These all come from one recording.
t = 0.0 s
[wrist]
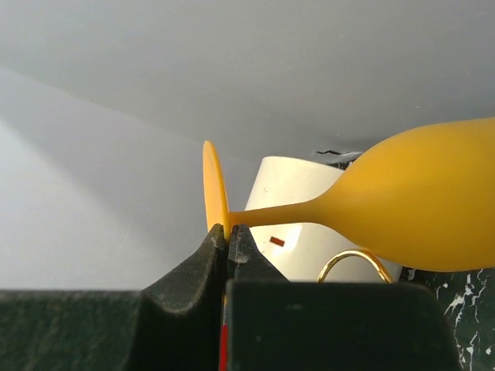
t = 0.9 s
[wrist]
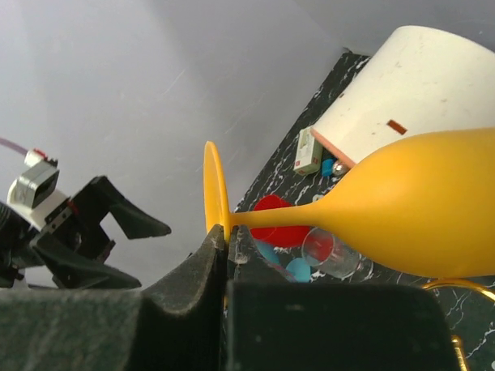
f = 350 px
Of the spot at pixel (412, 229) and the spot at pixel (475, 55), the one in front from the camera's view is the spot at pixel (412, 229).
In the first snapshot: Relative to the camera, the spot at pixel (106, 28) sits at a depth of 52 cm.
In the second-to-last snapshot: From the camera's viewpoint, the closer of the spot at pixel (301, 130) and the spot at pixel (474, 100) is the spot at pixel (474, 100).
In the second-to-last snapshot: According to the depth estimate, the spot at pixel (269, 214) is 17 cm from the camera.
